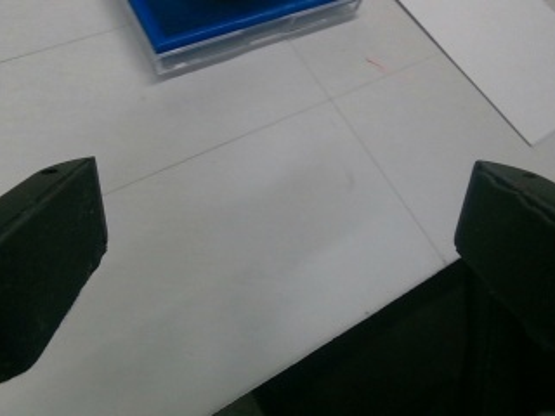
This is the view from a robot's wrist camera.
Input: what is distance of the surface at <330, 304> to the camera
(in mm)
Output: Roughly 173 millimeters from the viewpoint.
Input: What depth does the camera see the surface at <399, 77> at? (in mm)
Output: 229 millimeters or so.
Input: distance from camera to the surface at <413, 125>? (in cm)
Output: 21.8 centimeters.
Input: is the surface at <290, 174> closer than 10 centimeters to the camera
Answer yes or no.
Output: No.
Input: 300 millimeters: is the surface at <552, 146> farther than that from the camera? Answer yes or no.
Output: No.
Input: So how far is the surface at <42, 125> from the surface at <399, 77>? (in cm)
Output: Roughly 20.0 centimeters in a straight line.
